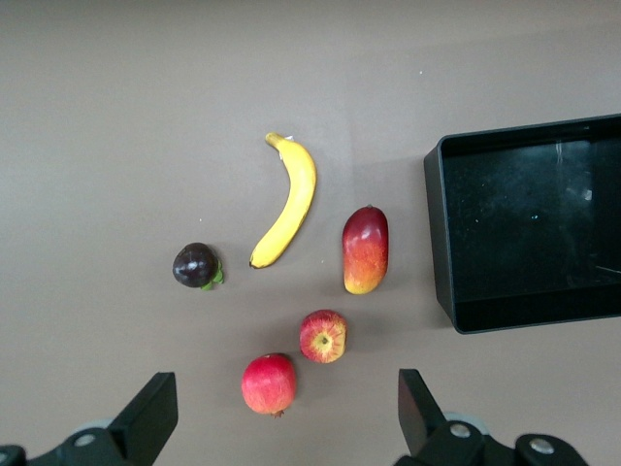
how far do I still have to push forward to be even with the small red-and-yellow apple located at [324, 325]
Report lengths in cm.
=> 33.3 centimetres
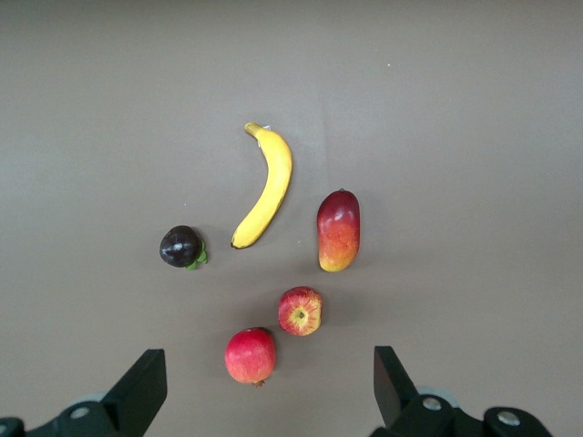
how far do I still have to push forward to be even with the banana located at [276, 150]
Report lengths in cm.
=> 36.6 centimetres
